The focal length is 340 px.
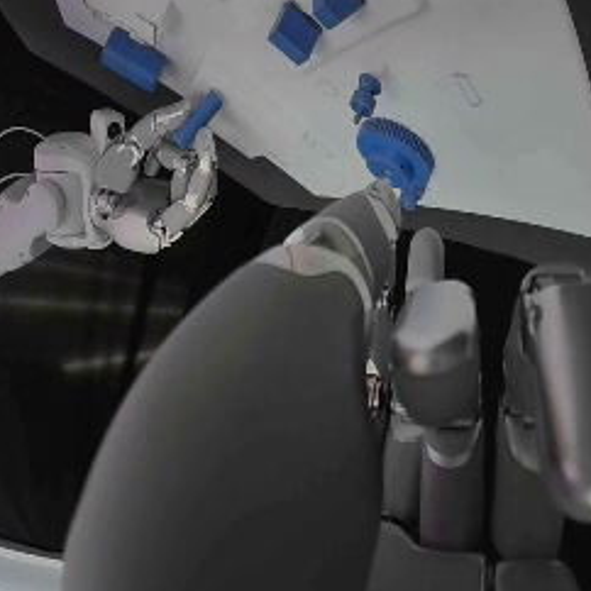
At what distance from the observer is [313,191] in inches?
17.60

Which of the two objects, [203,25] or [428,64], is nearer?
[428,64]

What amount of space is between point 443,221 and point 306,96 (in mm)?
180

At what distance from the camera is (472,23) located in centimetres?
11.1

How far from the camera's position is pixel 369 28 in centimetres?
13.7

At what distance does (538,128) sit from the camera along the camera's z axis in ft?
0.439

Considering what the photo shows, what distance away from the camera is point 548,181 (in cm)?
16.0

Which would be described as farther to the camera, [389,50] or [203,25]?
[203,25]

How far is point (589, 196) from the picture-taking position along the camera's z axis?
5.61 inches

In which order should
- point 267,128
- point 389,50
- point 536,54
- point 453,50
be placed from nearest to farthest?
point 536,54
point 453,50
point 389,50
point 267,128

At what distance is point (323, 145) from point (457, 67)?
17.8 cm

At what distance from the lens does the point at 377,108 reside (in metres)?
0.207

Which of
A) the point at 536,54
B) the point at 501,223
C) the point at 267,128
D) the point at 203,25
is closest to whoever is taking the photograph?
the point at 536,54

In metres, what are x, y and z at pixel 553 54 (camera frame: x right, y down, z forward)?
(0.104, -0.082, 0.097)

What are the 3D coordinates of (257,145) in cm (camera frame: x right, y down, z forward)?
(-4.6, -14.5, 38.1)

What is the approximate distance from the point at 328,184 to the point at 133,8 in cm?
26.8

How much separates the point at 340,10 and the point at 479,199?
0.546ft

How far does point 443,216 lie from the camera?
31.8 cm

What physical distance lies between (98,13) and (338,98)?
0.687ft

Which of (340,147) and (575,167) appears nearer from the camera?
(575,167)

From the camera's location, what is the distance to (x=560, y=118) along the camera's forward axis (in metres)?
0.119

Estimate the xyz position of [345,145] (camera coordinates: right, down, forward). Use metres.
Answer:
(0.044, -0.109, 0.284)

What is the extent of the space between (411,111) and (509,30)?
0.088 m
